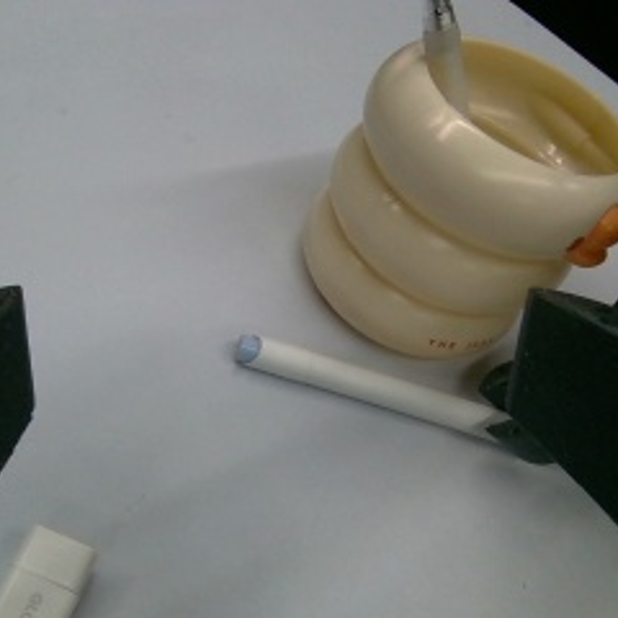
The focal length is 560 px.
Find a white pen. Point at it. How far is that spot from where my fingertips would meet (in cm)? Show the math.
Where the fingertips would meet: at (285, 341), depth: about 11.2 cm
White pen: at (274, 356), depth: about 21.2 cm
Forward = object depth - fingertip depth = 21.2 - 11.2 = 10.0 cm
Right of the fingertips: about 0.5 cm
Down from the fingertips: about 1.2 cm
Distance = sqrt(forward^2 + right^2 + down^2) = sqrt(10.0^2 + 0.5^2 + 1.2^2) = 10.1 cm
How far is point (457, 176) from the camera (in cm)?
17.1
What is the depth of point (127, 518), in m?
0.173
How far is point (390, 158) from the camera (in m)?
0.186
